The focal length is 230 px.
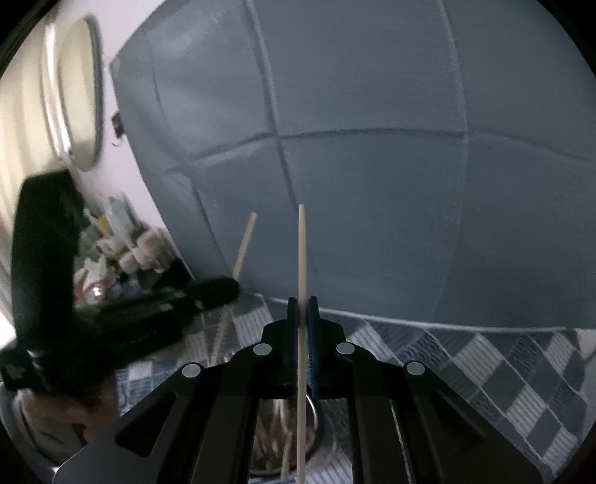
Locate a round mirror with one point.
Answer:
(80, 93)

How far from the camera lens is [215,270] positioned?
51.3 cm

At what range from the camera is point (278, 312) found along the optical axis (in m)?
0.449

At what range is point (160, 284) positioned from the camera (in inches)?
20.21

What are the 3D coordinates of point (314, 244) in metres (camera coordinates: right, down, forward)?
(0.026, -0.006, 0.329)

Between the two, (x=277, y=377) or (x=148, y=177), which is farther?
(x=148, y=177)

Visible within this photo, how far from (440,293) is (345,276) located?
0.152 m

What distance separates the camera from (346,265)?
1.087 feet

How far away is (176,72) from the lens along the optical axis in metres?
0.233

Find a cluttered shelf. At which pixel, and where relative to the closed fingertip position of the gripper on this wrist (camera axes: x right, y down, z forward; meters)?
(123,246), offset (-0.566, -0.042, 0.466)

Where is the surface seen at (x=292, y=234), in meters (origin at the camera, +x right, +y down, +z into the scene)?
(-0.006, -0.019, 0.336)

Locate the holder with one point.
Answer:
(311, 413)

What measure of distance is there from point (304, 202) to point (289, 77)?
0.515 ft

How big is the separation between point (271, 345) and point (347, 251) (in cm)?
24.4

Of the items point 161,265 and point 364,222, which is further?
point 161,265

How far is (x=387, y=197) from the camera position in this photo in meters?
0.239

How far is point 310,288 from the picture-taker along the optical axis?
40.3cm

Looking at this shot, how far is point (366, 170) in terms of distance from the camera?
0.231 metres

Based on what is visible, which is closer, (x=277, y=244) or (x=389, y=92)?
(x=389, y=92)

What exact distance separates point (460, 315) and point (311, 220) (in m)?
0.289
